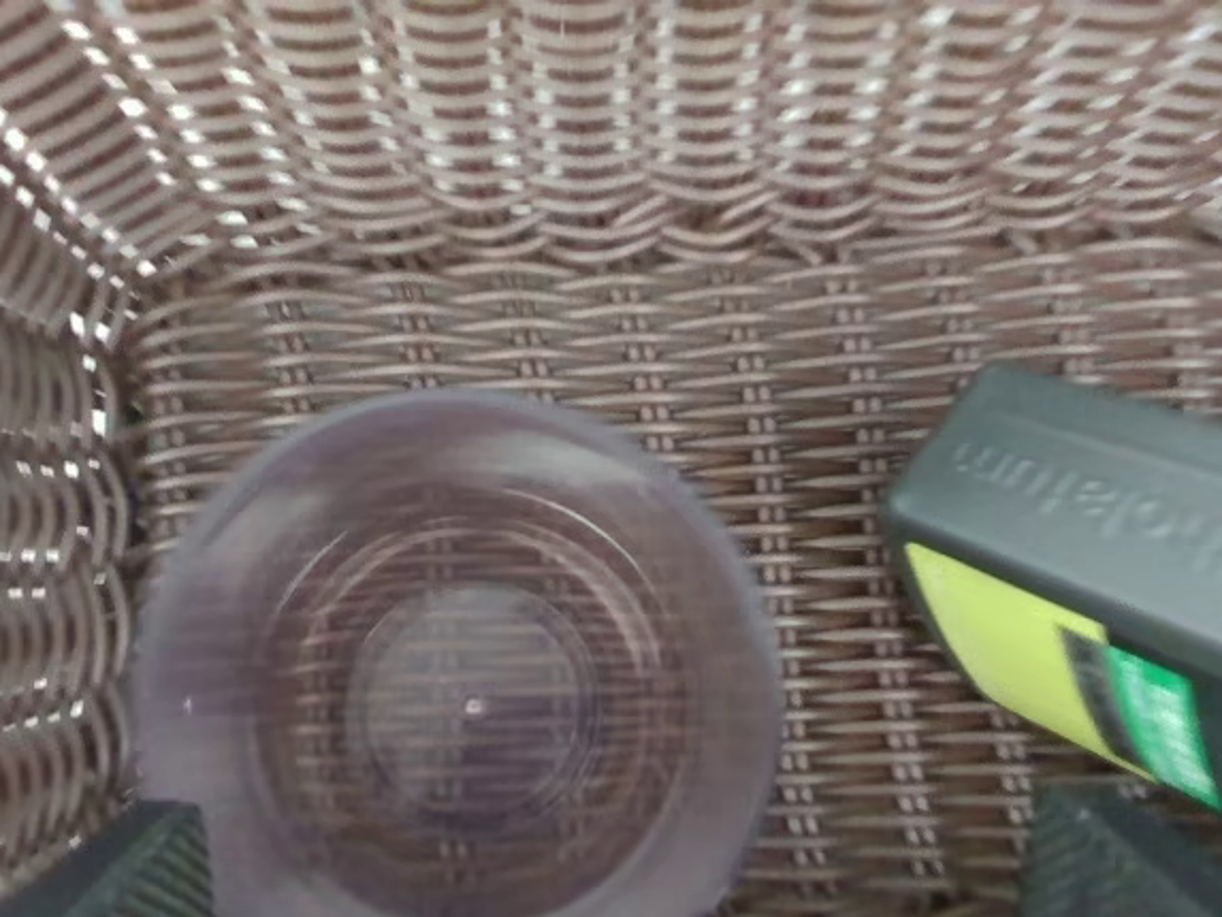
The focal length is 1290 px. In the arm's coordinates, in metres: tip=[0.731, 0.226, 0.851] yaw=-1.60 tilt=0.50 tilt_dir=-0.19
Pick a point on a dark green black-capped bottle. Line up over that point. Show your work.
Dark green black-capped bottle: at (1071, 589)
Spot straight below the gripper: (543, 741)
Gap right in the picture ≈ 0.073 m
Gap up in the picture ≈ 0.024 m
Picture right, in the arm's axes = (cos(yaw), sin(yaw)) = (cos(-1.60), sin(-1.60)) = (-0.029, -1.000)
Picture up, in the arm's axes = (-sin(yaw), cos(yaw)) = (1.000, -0.029)
Move = gap right × picture right + gap up × picture up = 0.073 × (-0.029, -1.000) + 0.024 × (1.000, -0.029) = (0.022, -0.074) m
New position = tip + move = (0.731, 0.226) + (0.022, -0.074) = (0.753, 0.152) m
Length of the move = √(0.022² + (-0.074)²) = 0.077 m
Lined up before moving (within 0.02 m)? 0.077 ≥ 0.02, so no
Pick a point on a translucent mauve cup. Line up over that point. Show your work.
Translucent mauve cup: at (453, 696)
Spot straight below the gripper: (543, 741)
Gap right in the picture ≈ -0.016 m
Gap up in the picture ≈ 0.008 m
Picture right, in the arm's axes = (cos(yaw), sin(yaw)) = (cos(-1.60), sin(-1.60)) = (-0.029, -1.000)
Picture up, in the arm's axes = (-sin(yaw), cos(yaw)) = (1.000, -0.029)
Move = gap right × picture right + gap up × picture up = -0.016 × (-0.029, -1.000) + 0.008 × (1.000, -0.029) = (0.008, 0.016) m
New position = tip + move = (0.731, 0.226) + (0.008, 0.016) = (0.739, 0.242) m
Length of the move = √(0.008² + 0.016²) = 0.018 m
Lined up before moving (within 0.02 m)? 0.018 < 0.02, so yes
